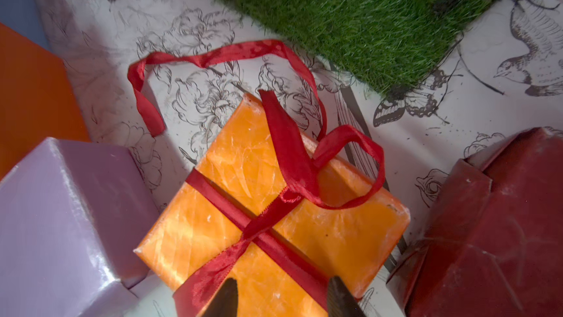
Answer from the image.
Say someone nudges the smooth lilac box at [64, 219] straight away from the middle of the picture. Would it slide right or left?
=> Left.
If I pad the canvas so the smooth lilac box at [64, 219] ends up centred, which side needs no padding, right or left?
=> Right.
